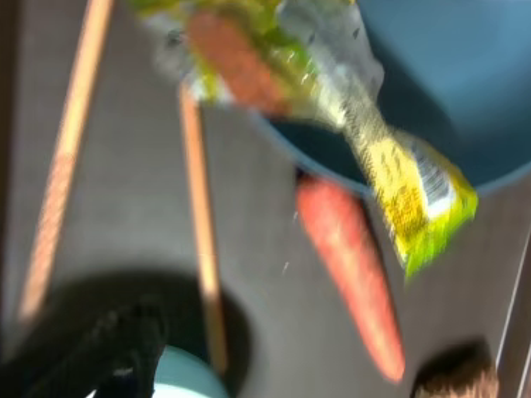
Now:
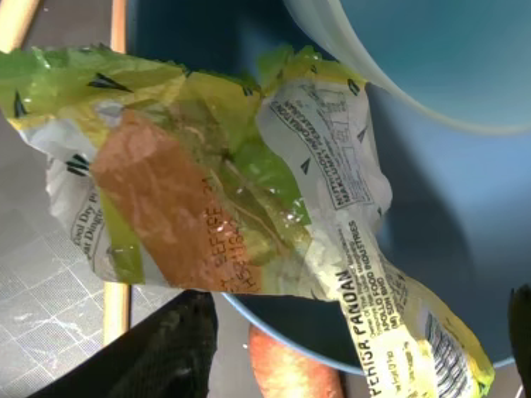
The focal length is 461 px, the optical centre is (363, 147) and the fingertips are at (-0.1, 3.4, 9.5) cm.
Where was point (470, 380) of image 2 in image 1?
[452, 192]
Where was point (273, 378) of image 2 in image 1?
[318, 221]
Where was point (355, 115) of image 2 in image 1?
[348, 18]
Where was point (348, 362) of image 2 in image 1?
[359, 179]
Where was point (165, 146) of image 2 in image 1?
[221, 24]
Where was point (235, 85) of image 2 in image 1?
out of view
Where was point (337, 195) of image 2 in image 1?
[336, 56]
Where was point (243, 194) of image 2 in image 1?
[273, 58]
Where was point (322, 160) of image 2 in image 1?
[323, 37]
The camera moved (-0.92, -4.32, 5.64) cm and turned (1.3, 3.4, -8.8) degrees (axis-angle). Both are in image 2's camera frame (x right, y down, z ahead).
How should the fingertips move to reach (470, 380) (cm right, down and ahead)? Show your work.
Same point in image 1: (452, 192)
Lens distortion: small
With the camera's turn undone = (452, 192) rotated by (-1.3, -3.4, 8.8) degrees = (416, 213)
Disparity in y = 213 - 380 = -167 px
Pixels from centre = 213 - 147 = 66 px
Depth = (focal length · move down - pixels from centre · move ahead) / disparity = (461 · (-4.32) - 66 · 5.64) / (-167) = (-1991.52 - 372.24) / (-167) = -2363.76 / (-167) = 14.2 cm
Right of the camera = (x - centre x) · depth / focal length = (470 - 363) · 14.2 / 461 = 3.3 cm
Down from the camera = (y - centre y) · depth / focal length = (380 - 147) · 14.2 / 461 = 7.2 cm
Offset = (right, down, depth) - fingertips = (3.3, 7.2, 14.2) - (-0.1, 3.4, 9.5) = (3.4, 3.8, 4.7) cm
Between the fingers? no
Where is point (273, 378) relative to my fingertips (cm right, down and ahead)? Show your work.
Same point in image 1: (318, 221)
Lens distortion: small
With the camera's turn undone = (318, 221) rotated by (-1.3, -3.4, 8.8) degrees = (278, 222)
Disparity in y = 222 - 378 = -156 px
Pixels from centre = 222 - 147 = 75 px
Depth = (focal length · move down - pixels from centre · move ahead) / disparity = (461 · (-4.32) - 75 · 5.64) / (-156) = (-1991.52 - 423) / (-156) = -2414.52 / (-156) = 15.5 cm
Right of the camera = (x - centre x) · depth / focal length = (273 - 363) · 15.5 / 461 = -3.0 cm
Down from the camera = (y - centre y) · depth / focal length = (378 - 147) · 15.5 / 461 = 7.8 cm
Offset = (right, down, depth) - fingertips = (-3.0, 7.8, 15.5) - (-0.1, 3.4, 9.5) = (-2.9, 4.4, 6.0) cm
Between the fingers? no
